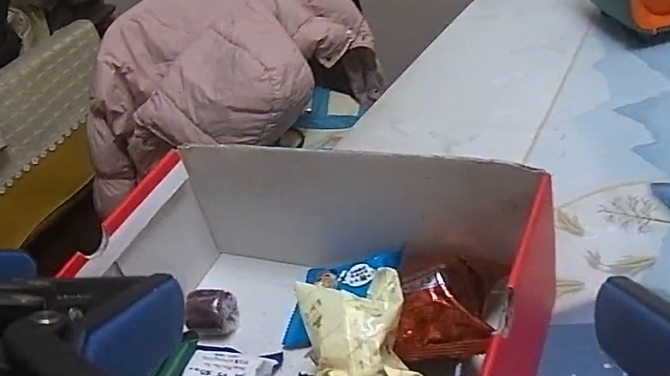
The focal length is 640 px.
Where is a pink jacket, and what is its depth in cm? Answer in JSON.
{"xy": [208, 57], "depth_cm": 106.9}
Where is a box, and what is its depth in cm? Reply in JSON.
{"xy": [236, 220], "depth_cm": 48.0}
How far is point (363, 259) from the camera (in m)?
0.421
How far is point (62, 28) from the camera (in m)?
1.792
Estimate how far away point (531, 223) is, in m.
0.321
